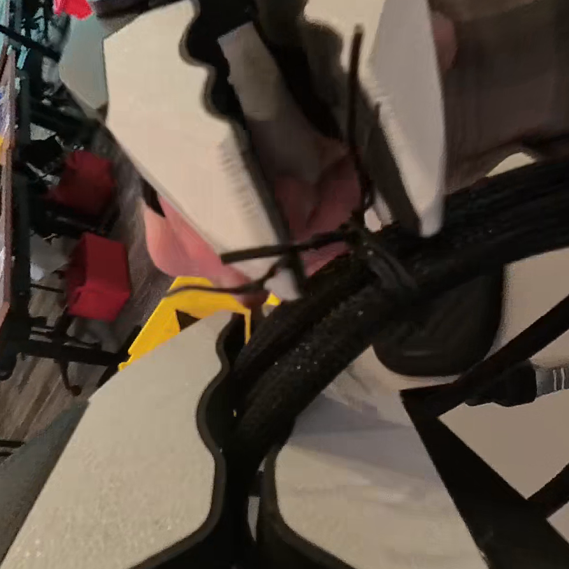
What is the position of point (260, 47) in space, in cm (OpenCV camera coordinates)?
(-0.8, -6.3, 15.3)

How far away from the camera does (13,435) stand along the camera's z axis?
4305 mm

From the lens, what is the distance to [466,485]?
7.6 centimetres

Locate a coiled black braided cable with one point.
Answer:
[305, 366]

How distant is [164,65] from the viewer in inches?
4.47

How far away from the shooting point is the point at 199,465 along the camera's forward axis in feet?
0.251

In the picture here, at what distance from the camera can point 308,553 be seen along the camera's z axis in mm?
63

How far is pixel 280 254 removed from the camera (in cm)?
7.5

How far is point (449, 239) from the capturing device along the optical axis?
8.4cm

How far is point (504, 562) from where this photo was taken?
0.064m
